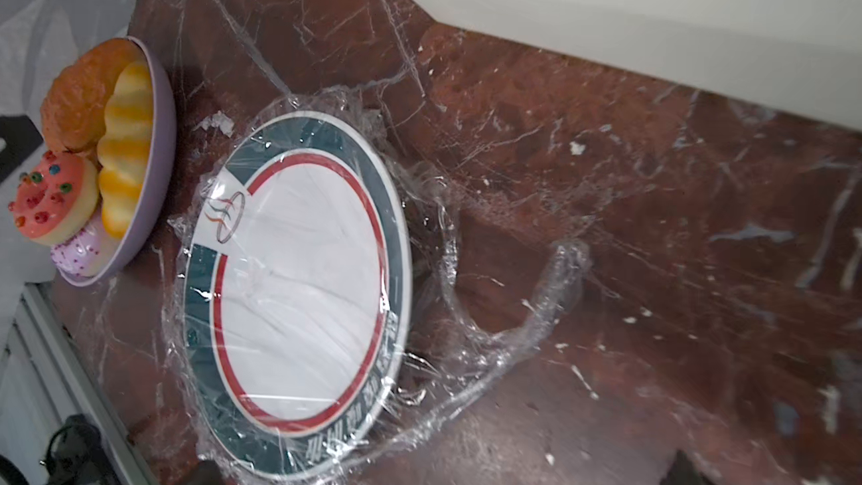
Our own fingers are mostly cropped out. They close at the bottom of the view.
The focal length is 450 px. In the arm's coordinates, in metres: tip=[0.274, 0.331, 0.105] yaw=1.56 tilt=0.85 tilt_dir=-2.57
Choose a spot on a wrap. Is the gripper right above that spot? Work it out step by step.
Wrap: pixel (554, 278)
Going straight down, the gripper lands at: (568, 413)
Offset right in the picture ≈ -0.003 m
Offset up in the picture ≈ 0.047 m
Picture right, in the arm's axes = (cos(yaw), sin(yaw)) = (cos(1.56), sin(1.56)) = (0.011, 1.000)
Picture up, in the arm's axes = (-sin(yaw), cos(yaw)) = (-1.000, 0.011)
Move = offset right × picture right + offset up × picture up = -0.003 × (0.011, 1.000) + 0.047 × (-1.000, 0.011) = (-0.047, -0.002) m
Goal = tip + move = (0.274, 0.331) + (-0.047, -0.002) = (0.227, 0.329) m
Distance to move = √((-0.047)² + (-0.002)²) = 0.047 m
Lined up (within 0.02 m)? 0.047 ≥ 0.02, so no
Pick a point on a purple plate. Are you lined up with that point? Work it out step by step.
Purple plate: pixel (164, 119)
Going straight down, the gripper lands at: (568, 413)
Offset right in the picture ≈ -0.285 m
Offset up in the picture ≈ 0.169 m
Picture right, in the arm's axes = (cos(yaw), sin(yaw)) = (cos(1.56), sin(1.56)) = (0.011, 1.000)
Picture up, in the arm's axes = (-sin(yaw), cos(yaw)) = (-1.000, 0.011)
Move = offset right × picture right + offset up × picture up = -0.285 × (0.011, 1.000) + 0.169 × (-1.000, 0.011) = (-0.172, -0.283) m
Goal = tip + move = (0.274, 0.331) + (-0.172, -0.283) = (0.102, 0.048) m
Distance to move = √((-0.172)² + (-0.283)²) = 0.331 m
Lined up (within 0.02 m)? 0.331 ≥ 0.02, so no
